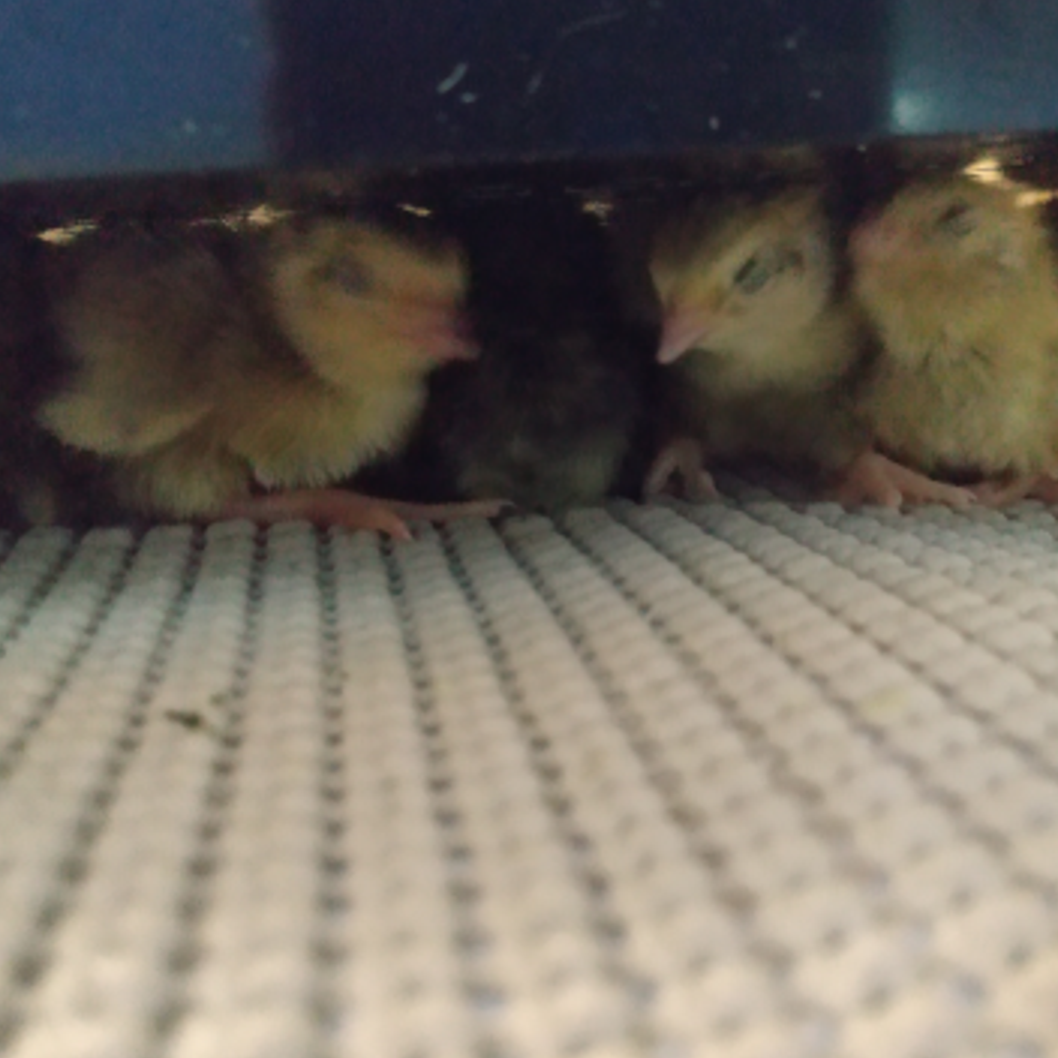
From the image, the width of the dark brown chick @ column 539, row 362 is estimated at three centimetres.
Side to side, the width of the brown chick @ column 253, row 359 is about four centimetres.
Taking its longest dimension, the brown chick @ column 253, row 359 measures about six centimetres.
The camera is separated from the brown chick @ column 253, row 359 by twenty-five centimetres.
The estimated distance from the dark brown chick @ column 539, row 362 to the brown chick @ column 253, row 359 is four centimetres.
